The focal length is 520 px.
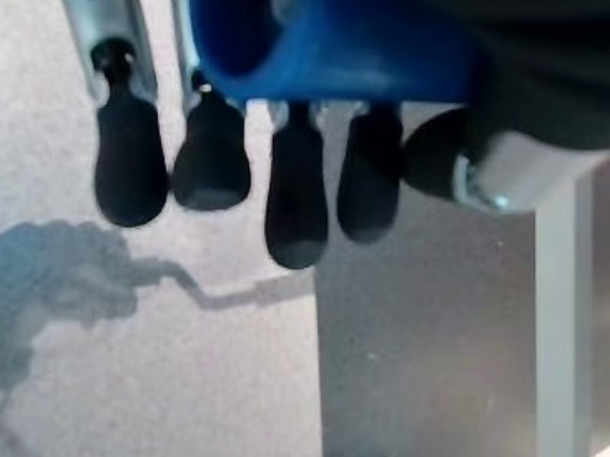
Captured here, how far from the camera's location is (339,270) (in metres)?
0.525

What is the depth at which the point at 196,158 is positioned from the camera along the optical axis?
119 millimetres

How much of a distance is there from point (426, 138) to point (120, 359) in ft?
1.145

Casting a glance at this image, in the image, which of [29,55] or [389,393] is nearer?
[29,55]

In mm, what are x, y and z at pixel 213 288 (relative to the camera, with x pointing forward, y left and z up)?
(440, 79, -52)

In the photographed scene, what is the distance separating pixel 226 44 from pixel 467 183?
0.050 meters

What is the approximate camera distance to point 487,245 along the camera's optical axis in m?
0.668

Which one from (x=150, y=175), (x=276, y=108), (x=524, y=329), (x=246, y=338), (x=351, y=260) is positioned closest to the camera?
(x=150, y=175)

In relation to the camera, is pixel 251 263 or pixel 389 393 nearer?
pixel 251 263

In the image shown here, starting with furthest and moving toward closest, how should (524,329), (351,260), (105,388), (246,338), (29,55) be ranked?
(524,329) > (351,260) > (246,338) > (105,388) > (29,55)

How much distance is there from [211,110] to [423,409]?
54.9 centimetres

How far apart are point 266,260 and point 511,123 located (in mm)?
397

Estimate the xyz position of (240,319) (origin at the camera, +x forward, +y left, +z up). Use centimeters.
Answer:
(45.6, 5.8, -8.2)

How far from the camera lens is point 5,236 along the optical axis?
34.4 centimetres

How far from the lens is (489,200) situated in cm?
9.9

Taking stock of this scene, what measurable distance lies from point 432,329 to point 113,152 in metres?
0.547

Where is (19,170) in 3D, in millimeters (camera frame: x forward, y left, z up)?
(350, 194, 39)

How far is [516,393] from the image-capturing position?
70.1 centimetres

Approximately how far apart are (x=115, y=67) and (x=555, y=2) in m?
0.087

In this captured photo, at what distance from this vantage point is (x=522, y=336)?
2.336ft

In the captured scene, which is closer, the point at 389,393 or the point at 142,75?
the point at 142,75

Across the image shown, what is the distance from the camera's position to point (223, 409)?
0.443 meters

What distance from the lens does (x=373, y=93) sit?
84 millimetres
